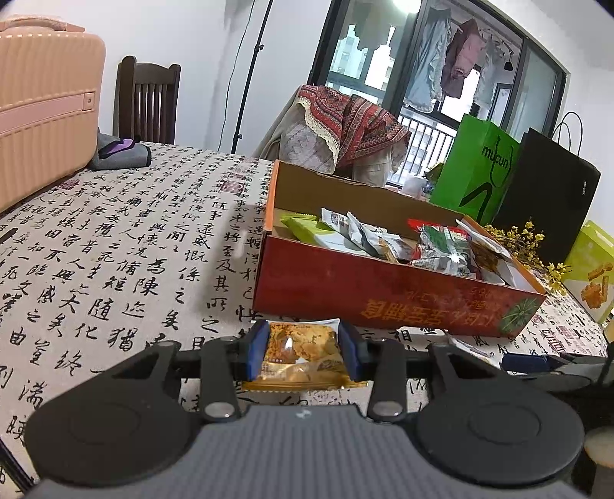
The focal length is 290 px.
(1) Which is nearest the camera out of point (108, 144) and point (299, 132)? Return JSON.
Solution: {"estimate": "point (108, 144)"}
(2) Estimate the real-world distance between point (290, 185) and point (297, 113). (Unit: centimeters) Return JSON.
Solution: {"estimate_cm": 84.6}
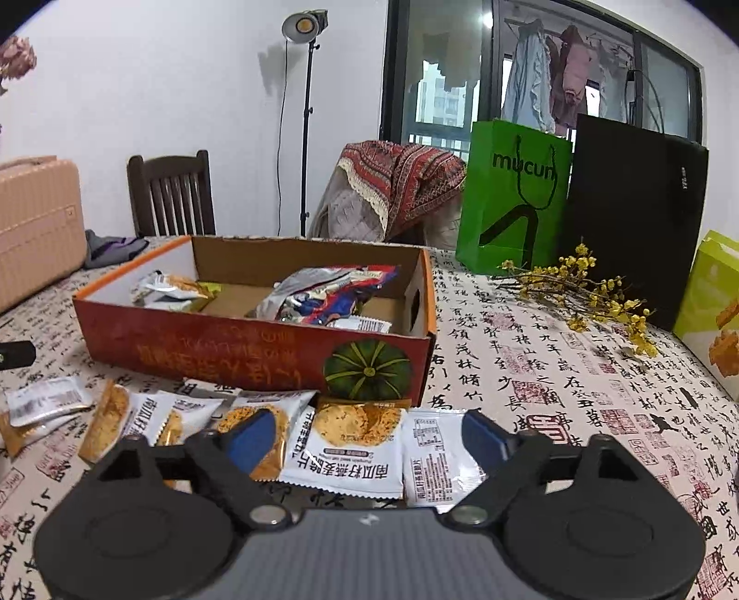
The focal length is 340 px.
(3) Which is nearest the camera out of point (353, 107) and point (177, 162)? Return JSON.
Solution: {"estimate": "point (177, 162)"}
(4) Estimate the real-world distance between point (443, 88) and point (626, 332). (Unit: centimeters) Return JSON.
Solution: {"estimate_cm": 200.5}
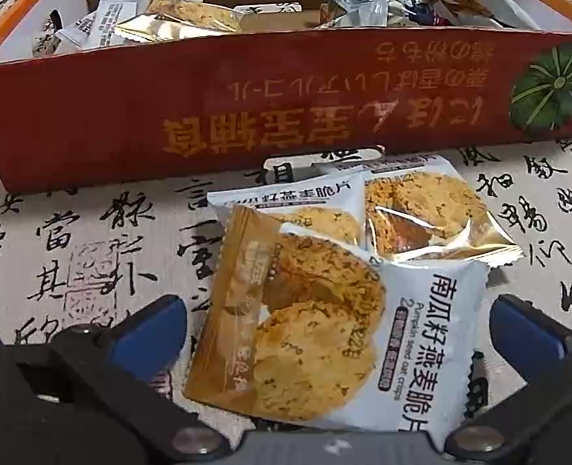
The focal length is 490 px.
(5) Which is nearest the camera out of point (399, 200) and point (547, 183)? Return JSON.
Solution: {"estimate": "point (399, 200)"}
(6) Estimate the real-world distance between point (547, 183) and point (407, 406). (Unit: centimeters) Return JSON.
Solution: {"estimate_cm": 15.3}
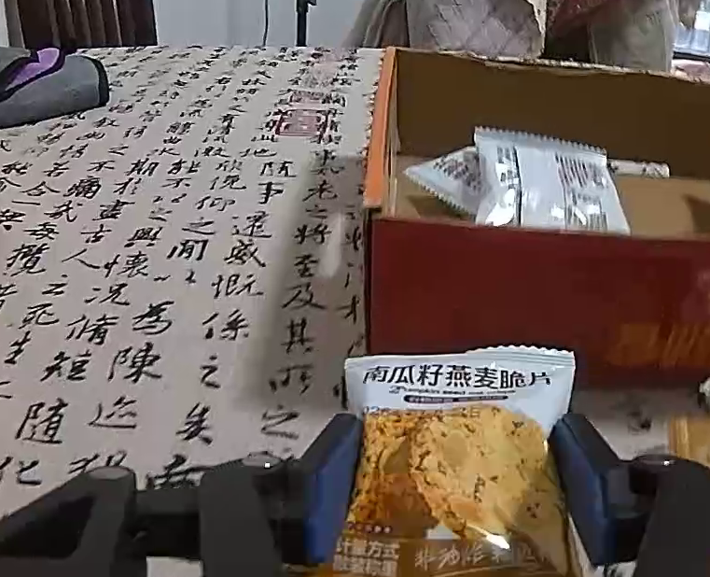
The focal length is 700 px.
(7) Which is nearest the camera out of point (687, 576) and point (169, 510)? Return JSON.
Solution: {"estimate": "point (687, 576)"}
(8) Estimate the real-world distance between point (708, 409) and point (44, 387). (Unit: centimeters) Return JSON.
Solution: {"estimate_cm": 25.3}
